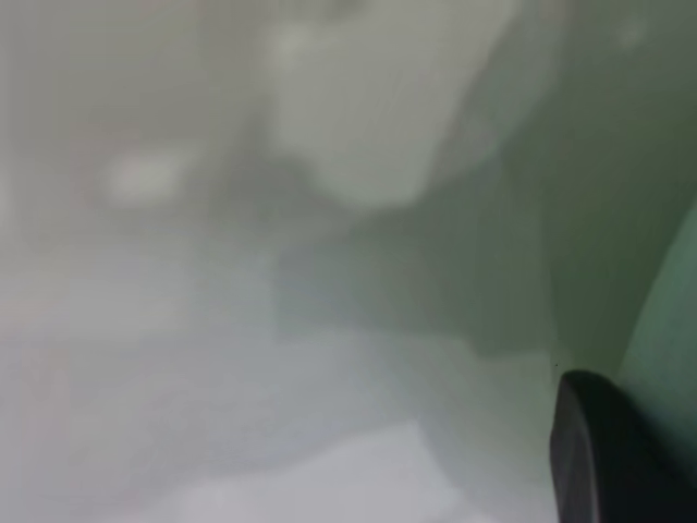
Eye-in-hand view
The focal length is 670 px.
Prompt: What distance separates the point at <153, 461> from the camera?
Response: 14.8 cm.

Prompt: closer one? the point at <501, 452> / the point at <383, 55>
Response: The point at <383, 55>.

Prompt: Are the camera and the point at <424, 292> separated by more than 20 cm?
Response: No.

